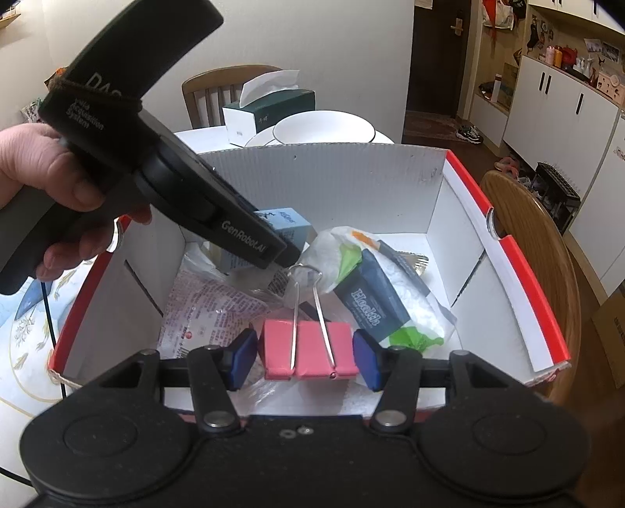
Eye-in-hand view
Operator: What's the z-distance of the point at x=403, y=147 from the camera? No need to be exact. Tell me briefly.
Robot: 23 cm, roughly.
Operator: Estimate how far from the lens the point at x=472, y=205 is. No need to be exact. Tell me briefly.
Robot: Roughly 20 cm.
Operator: Checking: how far is the point at x=221, y=203 from my camera right now? No need to be exact. Tell me briefly.
Robot: The depth is 11 cm.
Operator: How much deeper does the point at x=296, y=403 sit in the image than the point at x=131, y=99? No need to be exact. Tell me briefly.
Robot: Looks like 12 cm.
Operator: Taking depth into account, what's the distance between the point at x=504, y=290 and the point at x=221, y=203? No need to be exact. Tell me briefly.
Robot: Approximately 18 cm.
Operator: What distance is there between the point at x=296, y=403 and the point at x=472, y=205? No need to be exact. Tell me briefly.
Robot: About 20 cm apart.
